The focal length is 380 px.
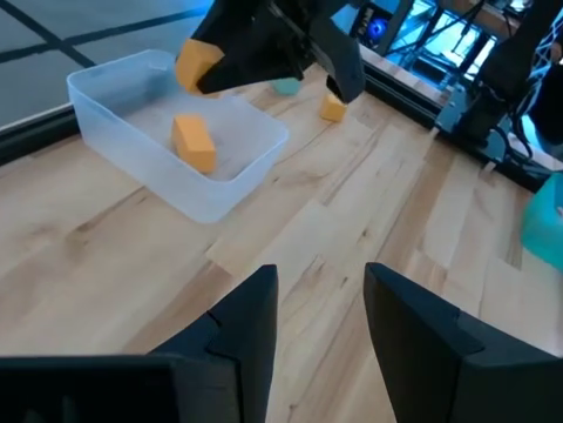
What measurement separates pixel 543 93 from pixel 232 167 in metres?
1.981

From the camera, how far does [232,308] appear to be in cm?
7.7

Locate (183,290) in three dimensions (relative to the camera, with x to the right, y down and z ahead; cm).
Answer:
(-8.1, 6.6, 31.6)

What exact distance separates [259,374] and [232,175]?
1.181ft

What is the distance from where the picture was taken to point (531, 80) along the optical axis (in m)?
0.543

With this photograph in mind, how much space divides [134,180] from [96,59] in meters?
2.046

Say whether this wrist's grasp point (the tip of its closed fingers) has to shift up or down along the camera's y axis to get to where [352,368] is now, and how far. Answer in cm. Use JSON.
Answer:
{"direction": "down", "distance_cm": 11.1}

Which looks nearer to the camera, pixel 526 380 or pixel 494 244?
pixel 526 380

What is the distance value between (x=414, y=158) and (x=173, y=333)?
1.451 ft

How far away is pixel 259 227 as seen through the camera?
1.272 ft

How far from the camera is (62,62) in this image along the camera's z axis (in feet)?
6.379

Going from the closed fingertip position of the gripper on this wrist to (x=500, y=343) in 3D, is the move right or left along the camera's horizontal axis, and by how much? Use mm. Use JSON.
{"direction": "right", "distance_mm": 24}

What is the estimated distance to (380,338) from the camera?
0.090 meters

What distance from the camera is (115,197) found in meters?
0.356

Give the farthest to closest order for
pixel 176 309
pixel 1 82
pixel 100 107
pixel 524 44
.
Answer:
pixel 1 82
pixel 524 44
pixel 100 107
pixel 176 309

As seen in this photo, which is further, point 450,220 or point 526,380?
point 450,220

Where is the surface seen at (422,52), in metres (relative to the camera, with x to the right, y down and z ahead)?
(1.056, -1.188, 2.830)

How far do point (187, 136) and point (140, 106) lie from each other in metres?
0.094

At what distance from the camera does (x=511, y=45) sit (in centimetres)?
53.6

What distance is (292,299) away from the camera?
1.127 feet

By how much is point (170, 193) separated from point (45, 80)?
187.6cm

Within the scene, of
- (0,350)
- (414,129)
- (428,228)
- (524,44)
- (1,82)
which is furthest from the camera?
(1,82)

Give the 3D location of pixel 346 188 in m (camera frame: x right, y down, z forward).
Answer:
(0.081, -0.028, 0.474)

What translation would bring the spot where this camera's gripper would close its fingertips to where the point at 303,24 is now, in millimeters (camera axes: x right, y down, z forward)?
(3, -145, 143)

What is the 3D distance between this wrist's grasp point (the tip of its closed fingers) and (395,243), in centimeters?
34.9

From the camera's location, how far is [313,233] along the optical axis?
406 millimetres
